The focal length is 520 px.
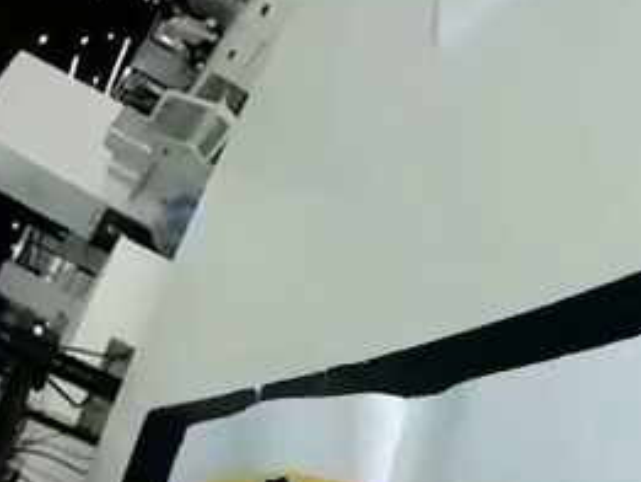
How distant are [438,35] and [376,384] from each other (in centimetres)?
16.6

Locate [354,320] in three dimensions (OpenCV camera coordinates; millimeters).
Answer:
(12, 26, 169)

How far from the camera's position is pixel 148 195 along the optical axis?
4083 mm

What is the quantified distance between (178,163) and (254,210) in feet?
11.02

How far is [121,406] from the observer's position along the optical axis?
44.5cm

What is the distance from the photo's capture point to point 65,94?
13.723ft

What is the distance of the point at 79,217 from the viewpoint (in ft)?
13.74

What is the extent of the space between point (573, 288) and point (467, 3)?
167 mm

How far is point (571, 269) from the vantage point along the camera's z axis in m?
0.10

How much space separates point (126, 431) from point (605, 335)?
383 mm

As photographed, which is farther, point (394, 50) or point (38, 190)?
point (38, 190)

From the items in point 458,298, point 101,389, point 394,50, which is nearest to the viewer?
point 458,298

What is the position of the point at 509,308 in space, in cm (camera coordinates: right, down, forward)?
(4.3, 1.5, 11.2)

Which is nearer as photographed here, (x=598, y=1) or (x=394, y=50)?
(x=598, y=1)

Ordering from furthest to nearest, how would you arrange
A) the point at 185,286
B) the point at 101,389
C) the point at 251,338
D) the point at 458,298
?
1. the point at 101,389
2. the point at 185,286
3. the point at 251,338
4. the point at 458,298

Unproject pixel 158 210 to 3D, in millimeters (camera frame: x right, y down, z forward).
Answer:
(-1314, -256, 4071)

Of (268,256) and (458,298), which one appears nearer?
(458,298)

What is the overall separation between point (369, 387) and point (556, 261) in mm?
64

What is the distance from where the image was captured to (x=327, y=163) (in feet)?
0.90

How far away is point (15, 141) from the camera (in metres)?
3.82

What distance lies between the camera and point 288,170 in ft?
1.09

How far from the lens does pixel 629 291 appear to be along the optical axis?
0.08m

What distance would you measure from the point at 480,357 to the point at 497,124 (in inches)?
3.00
